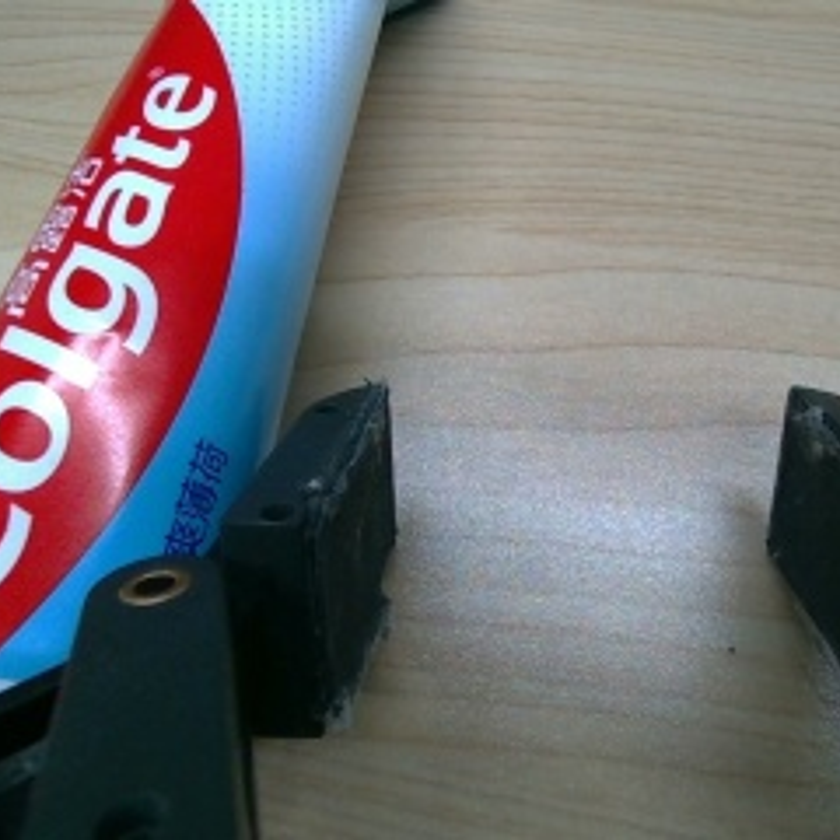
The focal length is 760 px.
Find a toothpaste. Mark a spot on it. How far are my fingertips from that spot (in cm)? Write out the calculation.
Where the fingertips would meet: pixel (583, 464), depth ≈ 11.2 cm
Toothpaste: pixel (106, 425), depth ≈ 7.6 cm
Ahead = object depth - fingertip depth = 7.6 - 11.2 = -3.6 cm
Right of the fingertips ≈ -5.1 cm
Down from the fingertips ≈ -0.6 cm
Distance = √(ahead² + right² + down²) = √((-3.6)² + (-5.1)² + (-0.6)²) = 6.3 cm
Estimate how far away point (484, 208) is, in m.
0.140
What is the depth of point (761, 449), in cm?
11.6
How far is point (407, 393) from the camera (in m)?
0.120
